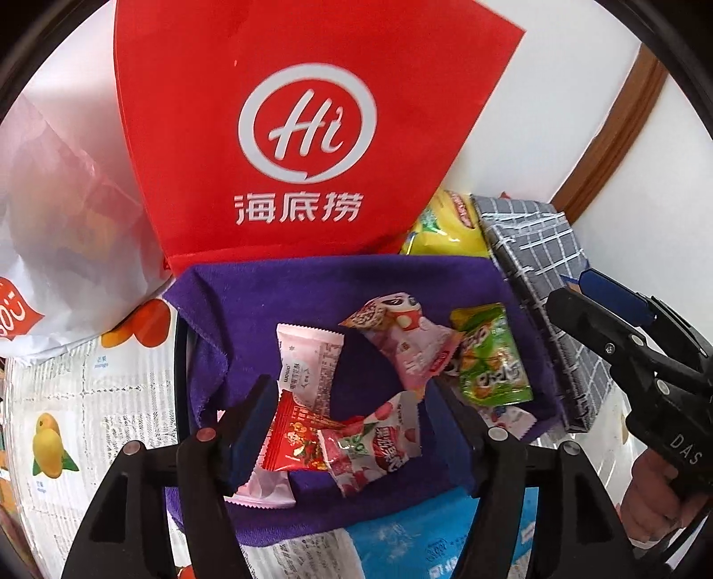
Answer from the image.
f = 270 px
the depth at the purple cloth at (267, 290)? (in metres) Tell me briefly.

In this image, the depth of the purple cloth at (267, 290) is roughly 0.235 metres.

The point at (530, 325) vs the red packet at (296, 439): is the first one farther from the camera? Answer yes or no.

Yes

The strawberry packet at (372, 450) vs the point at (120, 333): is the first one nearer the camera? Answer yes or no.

Yes

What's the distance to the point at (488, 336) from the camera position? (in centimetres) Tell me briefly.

In camera coordinates, the point at (488, 336) has a depth of 18.4 centimetres.

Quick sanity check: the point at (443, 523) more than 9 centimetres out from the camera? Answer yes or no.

Yes

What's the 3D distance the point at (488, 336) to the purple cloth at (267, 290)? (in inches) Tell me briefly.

The point at (488, 336) and the purple cloth at (267, 290) are 7.3 inches apart.

